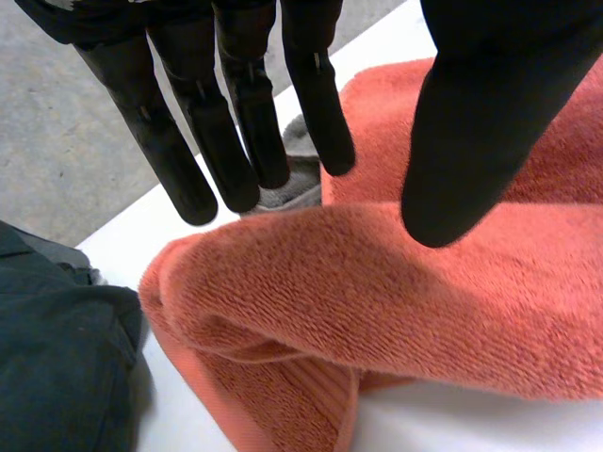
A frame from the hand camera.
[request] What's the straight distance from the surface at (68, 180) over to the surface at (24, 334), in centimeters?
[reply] Roughly 43.2 centimeters in a straight line.
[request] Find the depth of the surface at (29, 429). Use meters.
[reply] Around 0.173 meters.
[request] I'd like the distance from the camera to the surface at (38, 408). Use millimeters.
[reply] Around 182 millimeters.
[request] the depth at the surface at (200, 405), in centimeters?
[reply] Roughly 23.8 centimeters from the viewpoint.
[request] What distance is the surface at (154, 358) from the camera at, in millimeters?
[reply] Looks like 285 millimeters.
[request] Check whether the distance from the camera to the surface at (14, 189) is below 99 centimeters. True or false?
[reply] True.
